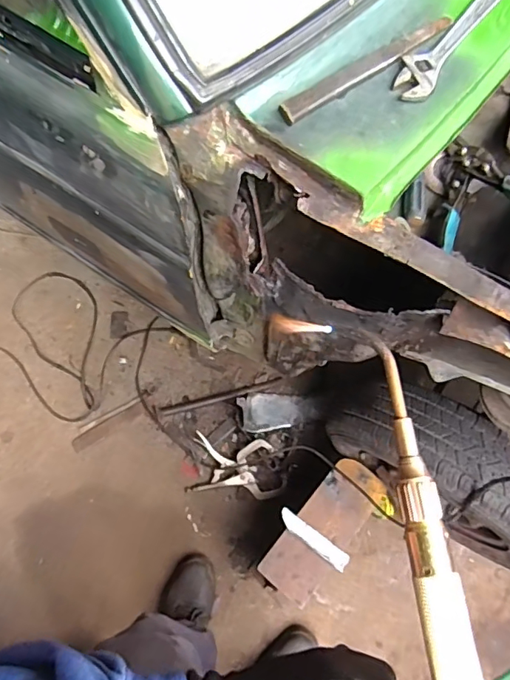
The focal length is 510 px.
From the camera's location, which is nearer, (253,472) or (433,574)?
(433,574)

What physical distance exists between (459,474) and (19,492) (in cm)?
113.2

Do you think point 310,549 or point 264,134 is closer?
point 264,134

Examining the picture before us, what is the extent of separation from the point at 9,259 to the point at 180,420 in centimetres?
77.8

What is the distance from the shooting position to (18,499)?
1.380 metres

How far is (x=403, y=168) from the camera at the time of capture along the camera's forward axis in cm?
55.5

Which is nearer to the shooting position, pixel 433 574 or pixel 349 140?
pixel 433 574

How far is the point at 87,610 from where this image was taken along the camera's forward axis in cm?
125.2

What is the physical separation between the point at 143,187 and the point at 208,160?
0.080 meters

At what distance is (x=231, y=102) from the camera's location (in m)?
0.534

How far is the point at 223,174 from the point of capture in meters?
0.562

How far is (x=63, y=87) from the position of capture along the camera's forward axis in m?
0.569

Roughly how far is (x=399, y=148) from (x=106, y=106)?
0.318 metres

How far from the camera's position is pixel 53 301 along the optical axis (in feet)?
5.242

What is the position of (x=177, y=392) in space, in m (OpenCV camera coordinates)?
(-0.224, 0.153, 1.480)

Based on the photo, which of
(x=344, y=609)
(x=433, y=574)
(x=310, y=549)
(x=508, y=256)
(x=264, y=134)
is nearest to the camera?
(x=433, y=574)

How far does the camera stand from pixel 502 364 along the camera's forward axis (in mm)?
612

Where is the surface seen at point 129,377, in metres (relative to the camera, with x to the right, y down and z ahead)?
(-0.367, 0.109, 1.494)

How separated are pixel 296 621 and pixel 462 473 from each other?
2.364ft

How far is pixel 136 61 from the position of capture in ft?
1.656

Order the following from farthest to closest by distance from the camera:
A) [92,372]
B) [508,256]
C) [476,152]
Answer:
[92,372]
[476,152]
[508,256]

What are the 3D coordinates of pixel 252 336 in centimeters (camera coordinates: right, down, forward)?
(-0.5, -0.6, 93.5)

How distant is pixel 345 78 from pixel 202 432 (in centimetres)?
107.3
